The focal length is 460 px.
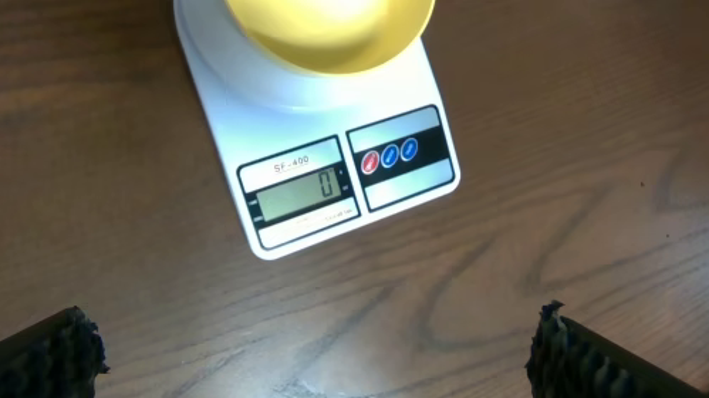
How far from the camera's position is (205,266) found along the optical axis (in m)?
0.287

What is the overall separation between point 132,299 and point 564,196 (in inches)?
12.54

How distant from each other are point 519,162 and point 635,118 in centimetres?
11.9

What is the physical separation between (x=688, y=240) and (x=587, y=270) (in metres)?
0.104

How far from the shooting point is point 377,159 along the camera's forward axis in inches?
11.94

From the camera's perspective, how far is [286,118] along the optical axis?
0.282 metres

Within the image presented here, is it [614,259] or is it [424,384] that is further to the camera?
[614,259]

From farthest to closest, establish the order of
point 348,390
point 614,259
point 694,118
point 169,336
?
point 694,118 → point 614,259 → point 348,390 → point 169,336

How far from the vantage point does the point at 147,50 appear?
279mm

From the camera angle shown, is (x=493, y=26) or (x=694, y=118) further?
(x=694, y=118)

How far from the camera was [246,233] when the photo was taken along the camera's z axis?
0.917 ft

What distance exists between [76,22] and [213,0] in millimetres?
112

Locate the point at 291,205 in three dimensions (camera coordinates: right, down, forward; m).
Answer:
(-0.040, 0.004, 0.287)

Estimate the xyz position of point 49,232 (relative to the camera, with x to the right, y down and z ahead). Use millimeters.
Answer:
(-181, 20, 260)

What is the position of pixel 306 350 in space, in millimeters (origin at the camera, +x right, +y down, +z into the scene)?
(-32, 99, 305)

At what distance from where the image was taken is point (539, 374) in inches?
4.09

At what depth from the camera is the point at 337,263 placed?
1.027 feet

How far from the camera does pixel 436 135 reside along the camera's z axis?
0.316 metres

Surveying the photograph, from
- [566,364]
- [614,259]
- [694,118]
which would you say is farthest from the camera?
[694,118]

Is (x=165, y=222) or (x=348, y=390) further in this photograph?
(x=348, y=390)

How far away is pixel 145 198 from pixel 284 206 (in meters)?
0.087

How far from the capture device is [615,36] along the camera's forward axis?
15.39 inches

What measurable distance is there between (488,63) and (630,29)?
0.466 feet
